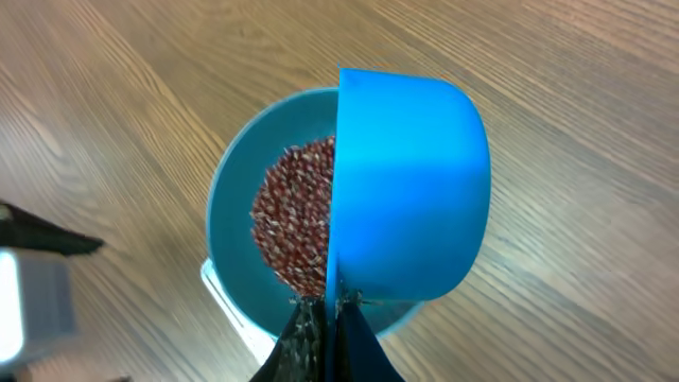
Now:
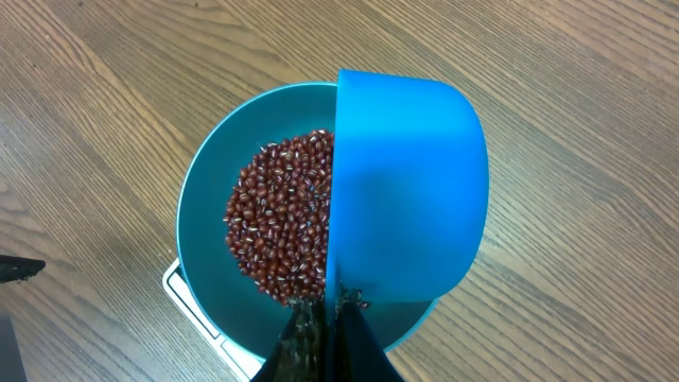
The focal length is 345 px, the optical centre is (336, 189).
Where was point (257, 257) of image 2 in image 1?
[278, 249]
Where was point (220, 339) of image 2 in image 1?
[247, 327]
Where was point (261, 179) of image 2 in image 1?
[284, 179]
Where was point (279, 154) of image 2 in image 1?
[301, 156]
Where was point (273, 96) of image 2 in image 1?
[292, 103]
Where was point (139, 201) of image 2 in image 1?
[187, 202]
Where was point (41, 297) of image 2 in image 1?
[107, 284]
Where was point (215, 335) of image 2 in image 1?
[243, 324]
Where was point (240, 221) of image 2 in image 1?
[264, 215]
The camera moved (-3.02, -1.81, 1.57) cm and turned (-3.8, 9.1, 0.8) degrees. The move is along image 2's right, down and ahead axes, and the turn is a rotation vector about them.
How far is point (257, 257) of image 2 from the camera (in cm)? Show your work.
Same point in image 1: (278, 249)
Lens distortion: small
With the camera's turn undone = (278, 249) rotated by (3.8, -9.1, -0.8) degrees = (221, 229)
Disparity in x = 221 - 257 = -36 px
Pixels from centre = 221 - 336 = -115 px
Depth = (focal length * move right - pixels from centre * move ahead) / disparity = (345 * (-3.02) - (-115) * 1.57) / (-36) = (-1041.9 - (-180.55)) / (-36) = -861.35 / (-36) = 23.9 cm
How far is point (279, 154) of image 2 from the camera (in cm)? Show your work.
Same point in image 1: (301, 156)
Lens distortion: small
With the camera's turn undone = (301, 156) rotated by (3.8, -9.1, -0.8) degrees = (243, 132)
Disparity in x = 243 - 279 = -36 px
Pixels from centre = 243 - 336 = -93 px
Depth = (focal length * move right - pixels from centre * move ahead) / disparity = (345 * (-3.02) - (-93) * 1.57) / (-36) = (-1041.9 - (-146.01)) / (-36) = -895.89 / (-36) = 24.9 cm
